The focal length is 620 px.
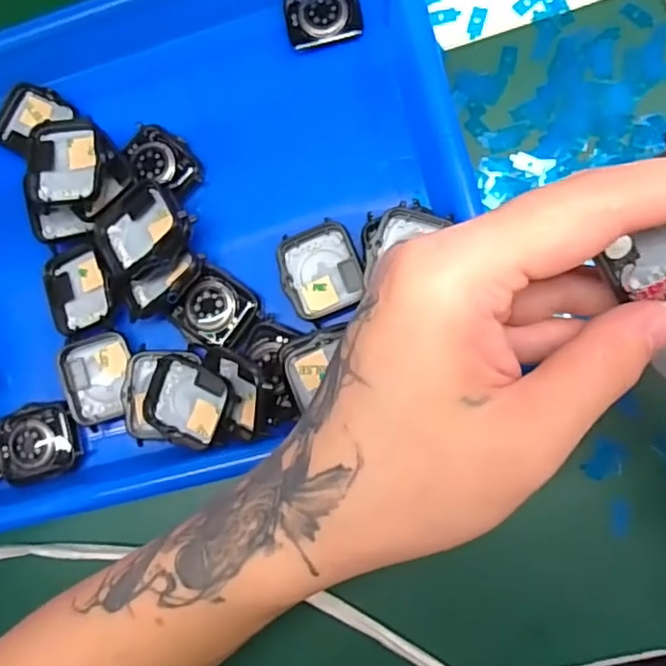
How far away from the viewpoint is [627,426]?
0.922 ft

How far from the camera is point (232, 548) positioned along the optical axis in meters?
0.171

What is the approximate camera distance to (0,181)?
34.2 cm

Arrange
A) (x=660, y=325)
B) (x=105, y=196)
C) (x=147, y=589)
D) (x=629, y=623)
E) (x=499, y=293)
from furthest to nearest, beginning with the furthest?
(x=105, y=196) > (x=629, y=623) > (x=147, y=589) > (x=660, y=325) > (x=499, y=293)

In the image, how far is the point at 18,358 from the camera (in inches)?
13.61

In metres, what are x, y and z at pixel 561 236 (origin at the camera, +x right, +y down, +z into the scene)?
(0.052, -0.022, 0.141)

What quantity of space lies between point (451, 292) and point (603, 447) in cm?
18.1

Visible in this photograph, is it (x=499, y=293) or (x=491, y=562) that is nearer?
(x=499, y=293)

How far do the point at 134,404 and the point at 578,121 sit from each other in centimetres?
25.7

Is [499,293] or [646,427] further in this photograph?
[646,427]

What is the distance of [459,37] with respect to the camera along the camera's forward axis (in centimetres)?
31.3

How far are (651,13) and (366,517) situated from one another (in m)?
0.287

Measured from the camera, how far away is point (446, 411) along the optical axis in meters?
0.147

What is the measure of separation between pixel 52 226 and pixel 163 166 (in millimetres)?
68

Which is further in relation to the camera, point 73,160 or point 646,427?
point 73,160

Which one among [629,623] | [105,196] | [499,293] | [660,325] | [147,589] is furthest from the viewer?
[105,196]

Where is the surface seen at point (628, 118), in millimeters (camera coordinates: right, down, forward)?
(142, -103, 297)

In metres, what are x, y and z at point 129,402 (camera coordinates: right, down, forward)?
(-0.100, 0.034, 0.302)

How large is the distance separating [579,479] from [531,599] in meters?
0.059

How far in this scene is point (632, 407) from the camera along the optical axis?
0.281m

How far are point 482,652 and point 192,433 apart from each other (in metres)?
0.169

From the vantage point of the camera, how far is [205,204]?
0.318m

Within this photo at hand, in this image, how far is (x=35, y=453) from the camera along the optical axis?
316 mm
